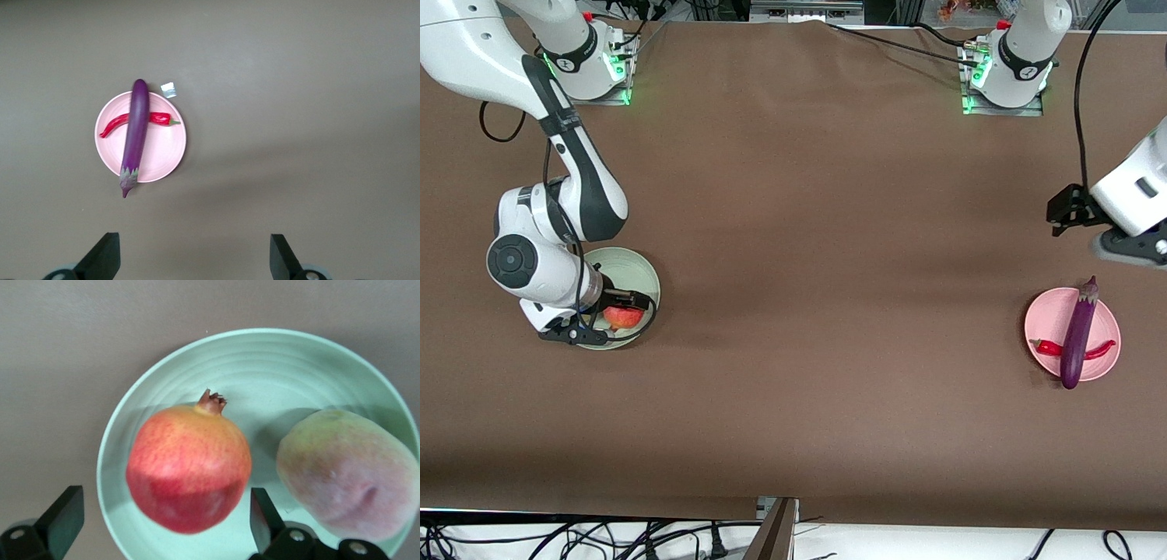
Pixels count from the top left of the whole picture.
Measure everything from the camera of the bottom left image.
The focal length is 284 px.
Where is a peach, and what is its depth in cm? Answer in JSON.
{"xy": [347, 472], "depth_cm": 14.7}
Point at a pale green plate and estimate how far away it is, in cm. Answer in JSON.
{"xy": [303, 357], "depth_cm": 19.0}
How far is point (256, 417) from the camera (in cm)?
20.9
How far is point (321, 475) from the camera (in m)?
0.153
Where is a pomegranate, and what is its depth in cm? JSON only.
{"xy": [188, 466], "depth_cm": 15.0}
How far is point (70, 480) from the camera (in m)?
0.236
